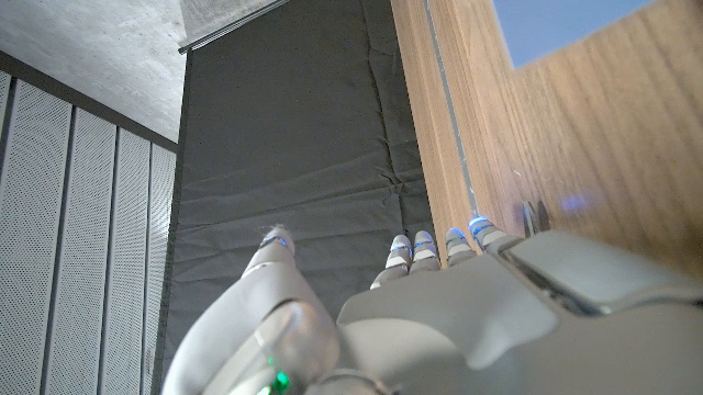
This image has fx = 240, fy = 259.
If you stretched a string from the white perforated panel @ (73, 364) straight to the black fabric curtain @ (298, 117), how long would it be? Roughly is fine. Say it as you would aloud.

One hundred forty-six centimetres.

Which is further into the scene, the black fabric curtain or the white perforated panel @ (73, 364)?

The white perforated panel.

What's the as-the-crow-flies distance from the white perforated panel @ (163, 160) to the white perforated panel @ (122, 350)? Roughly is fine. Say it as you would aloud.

One hundred seven centimetres.

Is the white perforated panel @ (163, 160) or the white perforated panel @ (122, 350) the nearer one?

The white perforated panel @ (122, 350).

